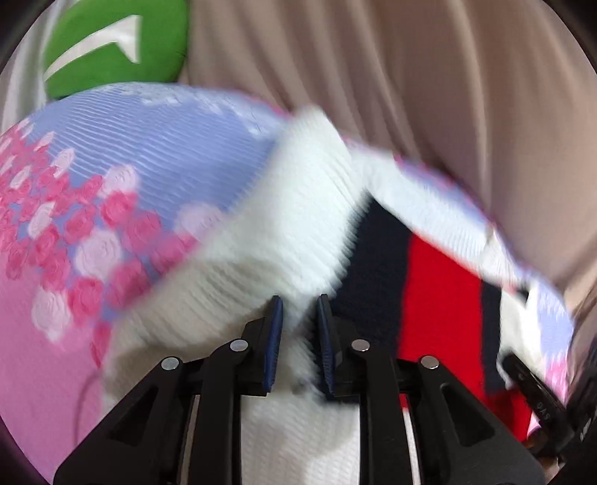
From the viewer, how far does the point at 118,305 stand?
9.0cm

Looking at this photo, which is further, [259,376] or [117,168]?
[117,168]

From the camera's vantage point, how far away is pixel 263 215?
0.127 m

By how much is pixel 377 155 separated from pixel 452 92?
154 mm

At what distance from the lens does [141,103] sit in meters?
0.170

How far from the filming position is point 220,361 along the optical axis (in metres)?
0.066

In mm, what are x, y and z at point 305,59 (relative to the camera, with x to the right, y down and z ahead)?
(11, -253, 238)

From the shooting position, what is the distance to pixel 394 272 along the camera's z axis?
14.6 centimetres

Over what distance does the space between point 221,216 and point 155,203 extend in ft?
0.154

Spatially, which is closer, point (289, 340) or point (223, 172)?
point (289, 340)

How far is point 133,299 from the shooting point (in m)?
0.095

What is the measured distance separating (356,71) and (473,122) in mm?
168

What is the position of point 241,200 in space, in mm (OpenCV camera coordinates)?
(-37, -29, 148)

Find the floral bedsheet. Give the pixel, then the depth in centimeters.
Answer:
(112, 179), 12.3 centimeters

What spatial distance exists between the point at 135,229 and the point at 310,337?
118 mm

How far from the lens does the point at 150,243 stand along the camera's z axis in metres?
0.113

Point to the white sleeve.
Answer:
(299, 209)

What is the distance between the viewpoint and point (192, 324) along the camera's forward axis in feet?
0.306

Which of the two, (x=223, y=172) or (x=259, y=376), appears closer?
(x=259, y=376)
